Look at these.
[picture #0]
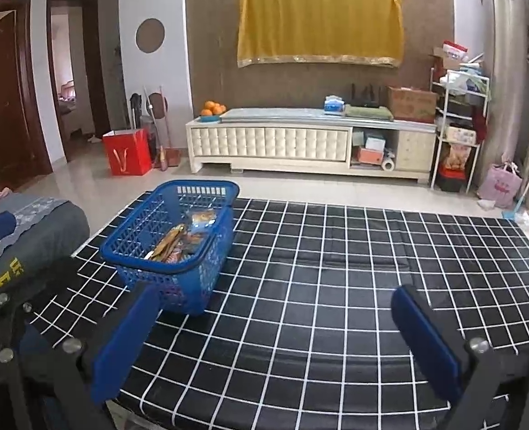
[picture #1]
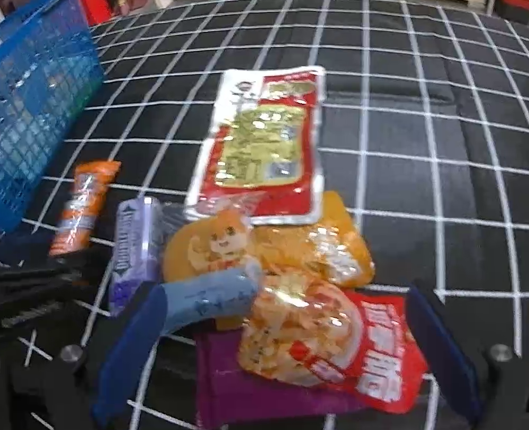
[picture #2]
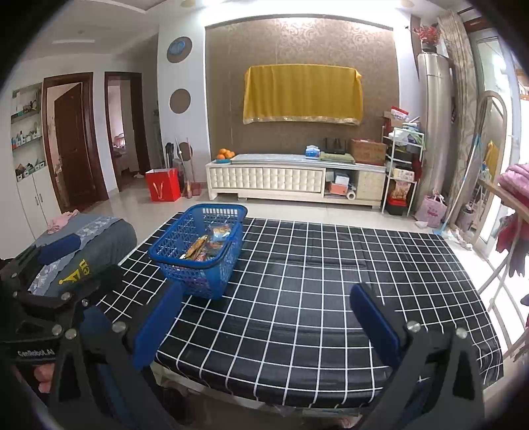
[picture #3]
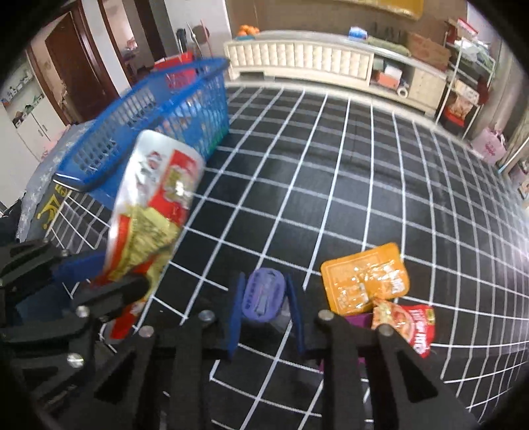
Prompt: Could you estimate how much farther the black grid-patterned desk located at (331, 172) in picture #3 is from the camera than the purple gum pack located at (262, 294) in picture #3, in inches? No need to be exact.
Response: 6 inches.

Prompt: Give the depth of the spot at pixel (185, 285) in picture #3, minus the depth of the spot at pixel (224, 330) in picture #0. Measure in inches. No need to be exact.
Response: -8 inches.

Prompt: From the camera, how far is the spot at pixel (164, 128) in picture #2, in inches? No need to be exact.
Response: 82 inches.

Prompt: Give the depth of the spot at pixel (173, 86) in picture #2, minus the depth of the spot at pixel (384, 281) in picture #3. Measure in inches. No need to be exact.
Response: 64 inches.

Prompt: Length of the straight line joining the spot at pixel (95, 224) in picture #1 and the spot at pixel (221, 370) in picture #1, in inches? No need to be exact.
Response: 6 inches.

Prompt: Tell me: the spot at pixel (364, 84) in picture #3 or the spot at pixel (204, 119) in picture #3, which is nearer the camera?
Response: The spot at pixel (204, 119) in picture #3.

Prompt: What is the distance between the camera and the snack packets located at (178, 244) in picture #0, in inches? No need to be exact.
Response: 20 inches.

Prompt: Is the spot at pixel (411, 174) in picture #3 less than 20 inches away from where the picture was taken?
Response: Yes.

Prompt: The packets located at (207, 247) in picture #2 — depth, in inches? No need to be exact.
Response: 21 inches.

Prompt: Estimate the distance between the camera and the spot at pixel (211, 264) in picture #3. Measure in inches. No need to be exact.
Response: 8 inches.

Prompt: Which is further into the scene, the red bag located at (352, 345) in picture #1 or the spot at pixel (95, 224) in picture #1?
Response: The spot at pixel (95, 224) in picture #1.

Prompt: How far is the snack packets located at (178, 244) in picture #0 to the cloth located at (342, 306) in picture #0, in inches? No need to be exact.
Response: 13 inches.

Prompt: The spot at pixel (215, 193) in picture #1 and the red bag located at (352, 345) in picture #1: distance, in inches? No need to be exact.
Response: 5 inches.

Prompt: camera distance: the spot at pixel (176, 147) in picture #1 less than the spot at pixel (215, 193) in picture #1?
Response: No.

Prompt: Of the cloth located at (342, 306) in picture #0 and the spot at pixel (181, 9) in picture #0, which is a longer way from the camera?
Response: The spot at pixel (181, 9) in picture #0.

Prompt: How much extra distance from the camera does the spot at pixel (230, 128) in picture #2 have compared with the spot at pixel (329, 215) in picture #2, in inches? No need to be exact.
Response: 12 inches.

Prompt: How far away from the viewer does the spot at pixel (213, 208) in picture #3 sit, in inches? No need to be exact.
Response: 10 inches.

